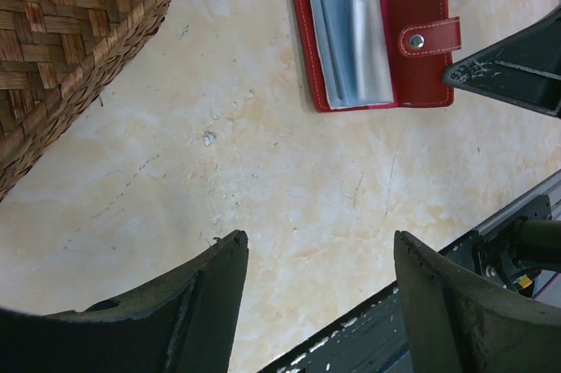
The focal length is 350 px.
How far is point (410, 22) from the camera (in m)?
0.255
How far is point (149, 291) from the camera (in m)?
0.084
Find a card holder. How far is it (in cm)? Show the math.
Location: (373, 70)
Opposite edges: (304, 55), (450, 55)
Span in pixels = 450 − 304 = 146 px
Physical span ≈ 10.9 cm
Distance from the camera = focal length × physical span / span in pixels = 350 × 10.9 / 146 = 26.1 cm
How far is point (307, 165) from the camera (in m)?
0.264
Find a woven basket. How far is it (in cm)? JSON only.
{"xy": [52, 46], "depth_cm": 11.3}
